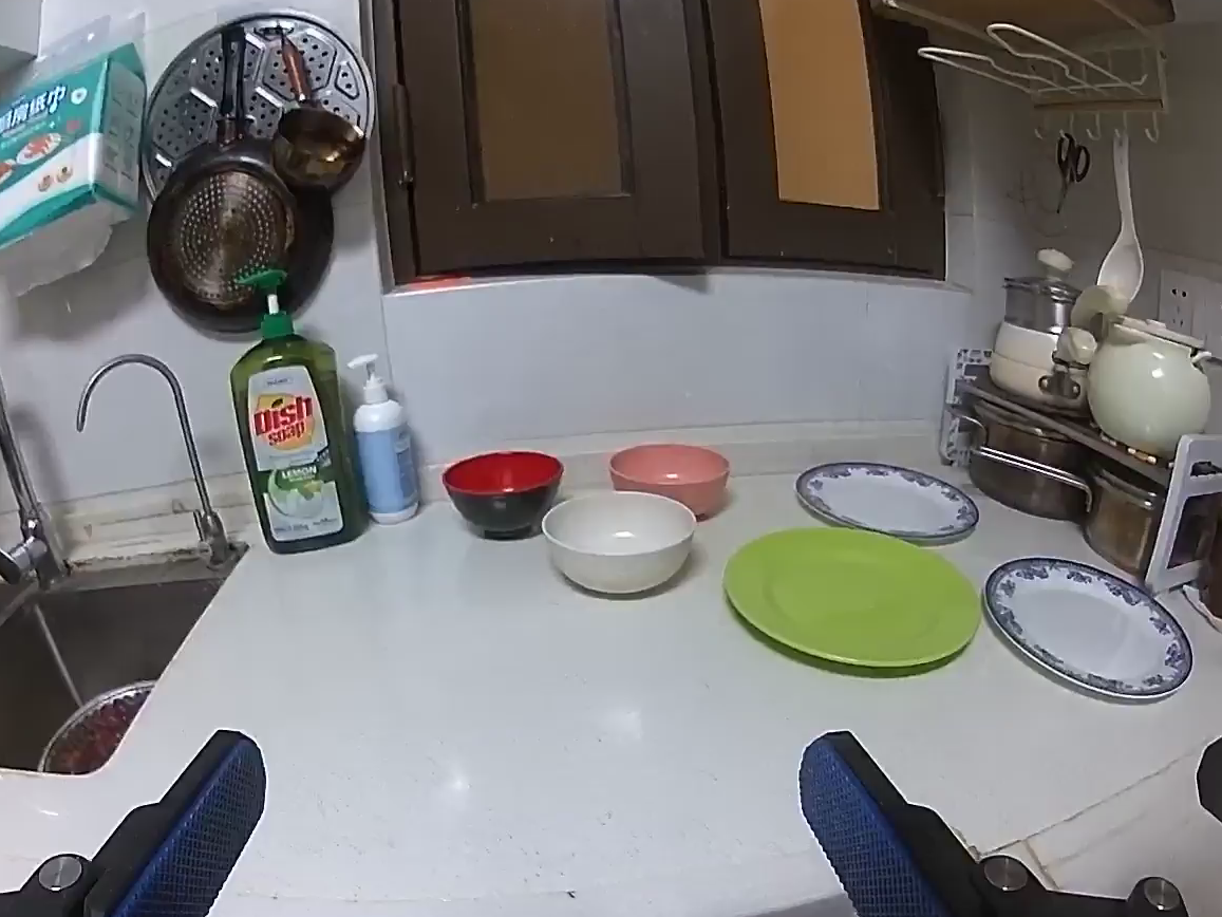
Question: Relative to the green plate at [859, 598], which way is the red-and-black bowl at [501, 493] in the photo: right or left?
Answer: left

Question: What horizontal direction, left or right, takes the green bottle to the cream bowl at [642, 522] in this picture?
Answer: right

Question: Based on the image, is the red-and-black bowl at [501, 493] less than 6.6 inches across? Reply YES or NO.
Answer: YES

